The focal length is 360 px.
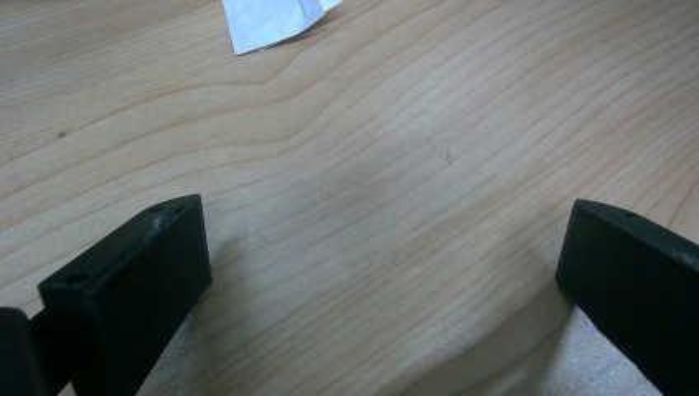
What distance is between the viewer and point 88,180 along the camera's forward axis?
0.108 meters

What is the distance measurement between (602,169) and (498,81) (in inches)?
1.73

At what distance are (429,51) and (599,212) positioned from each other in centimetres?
8.3

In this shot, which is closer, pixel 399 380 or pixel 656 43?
pixel 399 380

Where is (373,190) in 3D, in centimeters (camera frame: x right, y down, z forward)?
(0.7, -0.2, 10.7)

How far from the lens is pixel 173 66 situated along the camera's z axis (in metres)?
0.127

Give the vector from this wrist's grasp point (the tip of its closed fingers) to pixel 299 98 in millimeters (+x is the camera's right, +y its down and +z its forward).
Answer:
(-27, -41, 8)

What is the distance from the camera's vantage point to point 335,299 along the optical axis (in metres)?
0.094

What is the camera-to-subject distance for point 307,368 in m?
0.087

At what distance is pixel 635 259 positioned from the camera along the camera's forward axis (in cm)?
6.6

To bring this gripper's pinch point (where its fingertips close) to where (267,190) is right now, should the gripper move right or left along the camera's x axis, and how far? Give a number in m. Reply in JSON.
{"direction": "left", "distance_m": 0.034}

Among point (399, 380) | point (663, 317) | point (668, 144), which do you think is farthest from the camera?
point (668, 144)

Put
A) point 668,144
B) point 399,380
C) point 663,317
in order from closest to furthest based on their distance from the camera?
point 663,317 → point 399,380 → point 668,144

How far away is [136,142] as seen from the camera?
0.114 meters

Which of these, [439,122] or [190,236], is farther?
[439,122]

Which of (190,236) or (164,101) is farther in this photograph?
(164,101)

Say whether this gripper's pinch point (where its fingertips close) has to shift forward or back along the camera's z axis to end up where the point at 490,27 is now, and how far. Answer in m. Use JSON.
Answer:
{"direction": "forward", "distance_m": 0.023}

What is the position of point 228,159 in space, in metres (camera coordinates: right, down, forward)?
(-0.038, -0.012, 0.111)

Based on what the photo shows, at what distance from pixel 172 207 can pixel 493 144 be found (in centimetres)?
9.4

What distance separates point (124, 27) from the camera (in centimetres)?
13.5

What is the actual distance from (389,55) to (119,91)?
95 mm

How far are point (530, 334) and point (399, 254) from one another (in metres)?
0.038

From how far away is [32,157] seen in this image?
4.37 inches

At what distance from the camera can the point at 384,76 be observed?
0.126 m

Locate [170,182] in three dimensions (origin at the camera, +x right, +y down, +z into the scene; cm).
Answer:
(-5.4, -0.5, 10.8)

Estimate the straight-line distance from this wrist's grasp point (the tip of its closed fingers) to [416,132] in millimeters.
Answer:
31

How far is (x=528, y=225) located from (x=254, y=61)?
106mm
